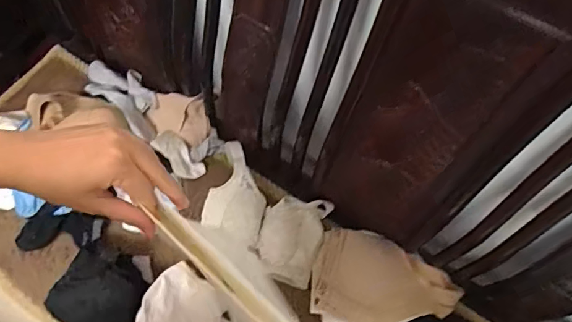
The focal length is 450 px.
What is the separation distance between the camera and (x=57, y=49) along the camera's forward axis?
44.78 inches

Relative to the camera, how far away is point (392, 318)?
0.862 m

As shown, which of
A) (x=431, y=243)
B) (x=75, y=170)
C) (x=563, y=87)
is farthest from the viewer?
(x=431, y=243)

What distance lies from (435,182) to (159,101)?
62.4cm

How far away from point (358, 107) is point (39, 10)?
0.795 m

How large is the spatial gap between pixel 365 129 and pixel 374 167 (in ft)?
0.242

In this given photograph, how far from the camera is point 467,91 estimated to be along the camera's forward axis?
58.6cm

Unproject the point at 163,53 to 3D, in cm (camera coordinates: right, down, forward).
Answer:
(-26.4, -23.2, 95.6)

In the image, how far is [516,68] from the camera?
20.57 inches

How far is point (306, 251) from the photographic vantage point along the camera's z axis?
0.930 meters

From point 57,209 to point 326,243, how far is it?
56.8 centimetres

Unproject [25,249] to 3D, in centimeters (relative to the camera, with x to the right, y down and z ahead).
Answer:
(-55.1, 18.8, 92.6)

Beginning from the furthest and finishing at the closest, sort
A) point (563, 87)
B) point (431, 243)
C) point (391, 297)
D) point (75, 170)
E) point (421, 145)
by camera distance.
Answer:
point (431, 243)
point (391, 297)
point (421, 145)
point (563, 87)
point (75, 170)

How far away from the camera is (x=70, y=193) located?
352 millimetres

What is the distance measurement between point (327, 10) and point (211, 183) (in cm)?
49.1

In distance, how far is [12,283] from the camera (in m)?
0.918

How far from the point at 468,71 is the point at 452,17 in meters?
0.074

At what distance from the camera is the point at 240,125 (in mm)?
992

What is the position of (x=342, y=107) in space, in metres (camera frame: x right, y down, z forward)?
(0.090, -0.087, 0.743)

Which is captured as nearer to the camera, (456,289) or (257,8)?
(257,8)

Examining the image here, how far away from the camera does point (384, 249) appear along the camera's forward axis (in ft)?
2.941

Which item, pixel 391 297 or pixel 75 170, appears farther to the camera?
pixel 391 297
